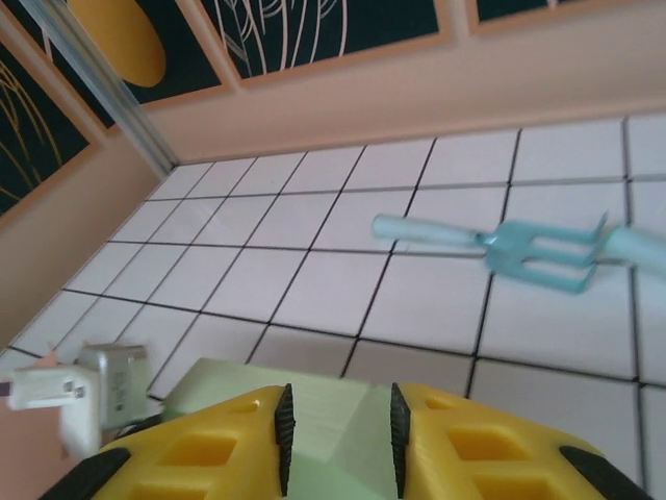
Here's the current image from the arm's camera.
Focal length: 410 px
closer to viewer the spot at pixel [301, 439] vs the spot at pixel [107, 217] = spot at pixel [301, 439]
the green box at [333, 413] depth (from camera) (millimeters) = 171
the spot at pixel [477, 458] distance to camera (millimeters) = 70
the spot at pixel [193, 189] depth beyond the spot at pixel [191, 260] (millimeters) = 149
